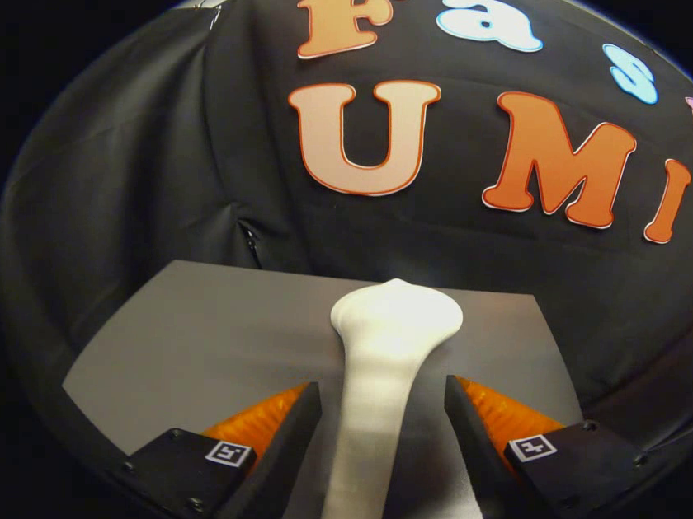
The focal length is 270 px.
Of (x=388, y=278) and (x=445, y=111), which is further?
(x=388, y=278)

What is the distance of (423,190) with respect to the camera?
23.44 inches

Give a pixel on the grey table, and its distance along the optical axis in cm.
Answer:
(195, 333), 23.6 cm

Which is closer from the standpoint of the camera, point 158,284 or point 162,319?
point 162,319

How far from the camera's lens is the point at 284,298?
0.936 ft

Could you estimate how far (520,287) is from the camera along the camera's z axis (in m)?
0.62

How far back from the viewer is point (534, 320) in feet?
0.77

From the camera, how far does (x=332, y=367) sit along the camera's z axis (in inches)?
7.95

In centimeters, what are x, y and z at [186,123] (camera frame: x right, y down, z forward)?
(-47.7, -45.0, 57.6)

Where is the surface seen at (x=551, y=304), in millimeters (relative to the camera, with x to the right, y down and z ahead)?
(577, 139, 596)

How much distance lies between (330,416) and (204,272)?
0.911 ft

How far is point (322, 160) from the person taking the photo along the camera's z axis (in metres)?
0.64

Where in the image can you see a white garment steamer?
(396, 317)

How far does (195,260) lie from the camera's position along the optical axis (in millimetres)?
706

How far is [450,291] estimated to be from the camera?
28.6 centimetres

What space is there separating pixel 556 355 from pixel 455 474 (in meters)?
0.17

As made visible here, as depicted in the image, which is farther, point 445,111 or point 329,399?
point 445,111

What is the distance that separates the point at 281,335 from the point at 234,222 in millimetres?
684

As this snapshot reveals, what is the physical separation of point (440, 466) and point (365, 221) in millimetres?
636
